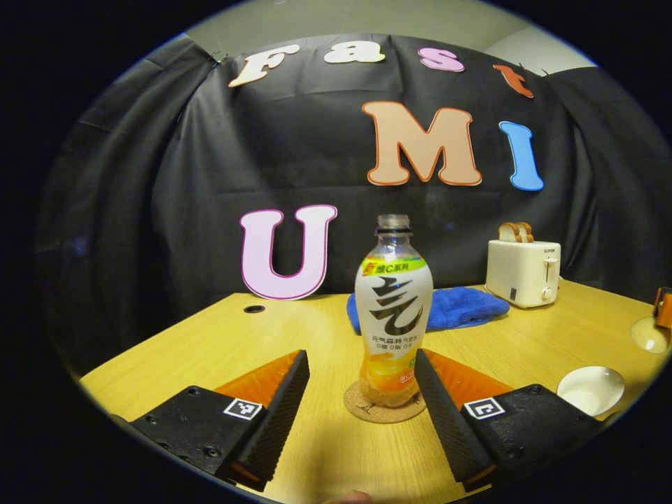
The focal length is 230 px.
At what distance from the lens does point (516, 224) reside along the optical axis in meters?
0.41

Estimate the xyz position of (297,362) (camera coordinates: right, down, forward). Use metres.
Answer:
(-0.027, 0.079, 0.124)

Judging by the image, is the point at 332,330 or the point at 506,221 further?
the point at 506,221

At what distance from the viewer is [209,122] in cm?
55.8

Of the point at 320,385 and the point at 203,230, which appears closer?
the point at 320,385

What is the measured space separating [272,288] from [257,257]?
0.11 metres

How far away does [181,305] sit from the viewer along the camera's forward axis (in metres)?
0.60

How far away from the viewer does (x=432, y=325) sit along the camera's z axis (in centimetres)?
34.0

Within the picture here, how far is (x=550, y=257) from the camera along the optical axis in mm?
301

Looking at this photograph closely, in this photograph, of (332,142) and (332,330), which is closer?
(332,330)

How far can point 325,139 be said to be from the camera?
0.57m

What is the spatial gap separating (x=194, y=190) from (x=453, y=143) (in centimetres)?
81.3

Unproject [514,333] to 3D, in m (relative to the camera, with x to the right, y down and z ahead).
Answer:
(0.294, 0.156, 0.261)

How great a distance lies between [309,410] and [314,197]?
1.807 feet

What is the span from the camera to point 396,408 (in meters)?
0.16

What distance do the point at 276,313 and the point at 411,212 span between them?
0.46 m

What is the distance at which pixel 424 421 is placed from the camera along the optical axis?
0.14 m
